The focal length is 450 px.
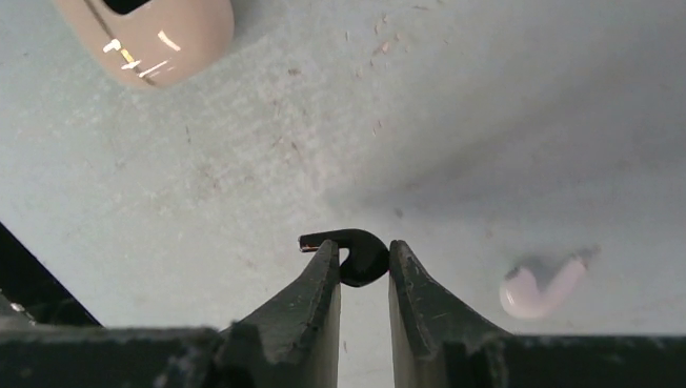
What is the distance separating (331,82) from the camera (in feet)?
0.47

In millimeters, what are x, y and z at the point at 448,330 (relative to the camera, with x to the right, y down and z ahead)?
(18, 23, 75)

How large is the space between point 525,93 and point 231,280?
13.8cm

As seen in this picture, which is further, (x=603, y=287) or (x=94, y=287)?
(x=94, y=287)

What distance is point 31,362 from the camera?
0.113 ft

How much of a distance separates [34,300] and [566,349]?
0.27 m

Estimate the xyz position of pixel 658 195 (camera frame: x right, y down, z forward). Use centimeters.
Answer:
(10.1, 0.0, 13.9)

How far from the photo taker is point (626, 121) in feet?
0.43

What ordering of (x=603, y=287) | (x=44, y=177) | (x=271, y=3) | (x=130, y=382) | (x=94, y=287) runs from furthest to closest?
(x=94, y=287) > (x=44, y=177) > (x=603, y=287) > (x=271, y=3) > (x=130, y=382)

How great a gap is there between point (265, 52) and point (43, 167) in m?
0.11

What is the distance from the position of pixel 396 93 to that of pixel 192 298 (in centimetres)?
13.3

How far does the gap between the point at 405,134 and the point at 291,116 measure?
38mm

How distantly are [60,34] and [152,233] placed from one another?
0.08 meters

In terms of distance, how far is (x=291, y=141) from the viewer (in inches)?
6.17

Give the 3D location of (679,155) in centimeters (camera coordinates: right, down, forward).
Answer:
(10.3, -1.2, 13.2)

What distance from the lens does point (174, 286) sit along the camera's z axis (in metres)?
0.21

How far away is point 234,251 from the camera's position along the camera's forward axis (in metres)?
0.19

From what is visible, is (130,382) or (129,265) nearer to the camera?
(130,382)

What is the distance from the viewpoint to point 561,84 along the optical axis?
129mm

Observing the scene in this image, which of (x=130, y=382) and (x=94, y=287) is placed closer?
(x=130, y=382)

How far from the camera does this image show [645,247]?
0.15 m

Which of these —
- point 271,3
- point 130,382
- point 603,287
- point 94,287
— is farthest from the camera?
point 94,287

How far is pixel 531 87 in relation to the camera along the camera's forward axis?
13.1 cm
